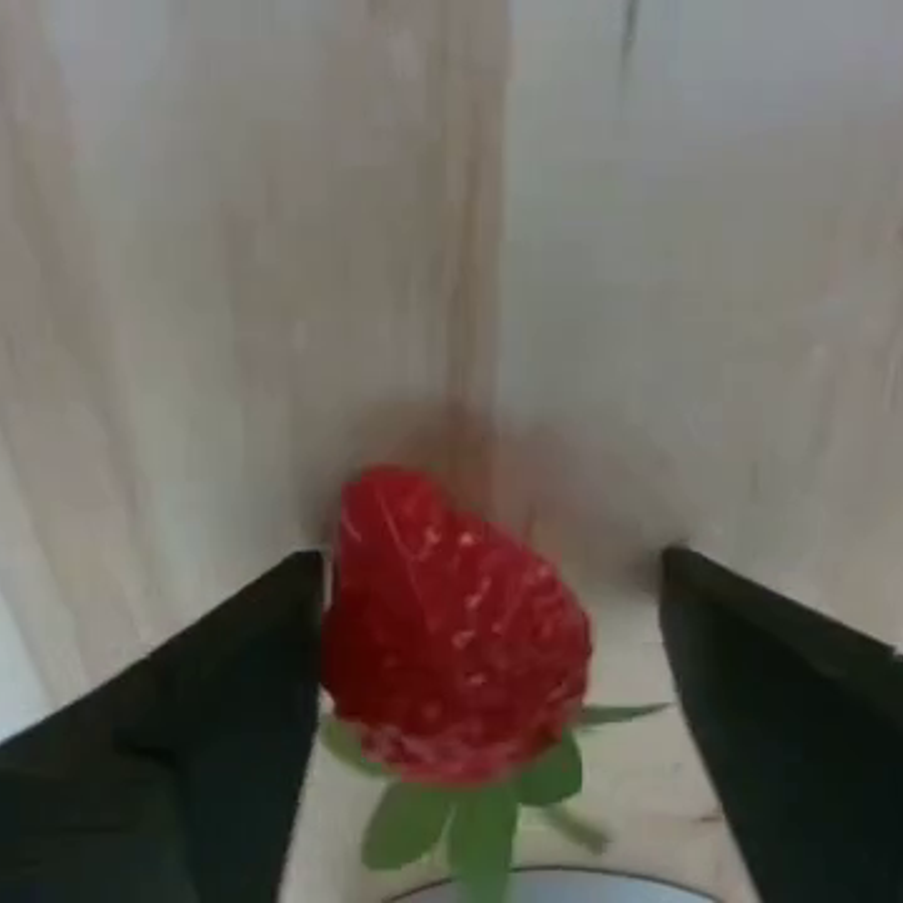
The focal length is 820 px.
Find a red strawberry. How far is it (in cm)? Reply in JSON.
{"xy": [455, 618], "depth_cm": 8.9}
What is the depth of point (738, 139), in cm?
7.5
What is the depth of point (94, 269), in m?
0.086
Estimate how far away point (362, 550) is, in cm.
9.1
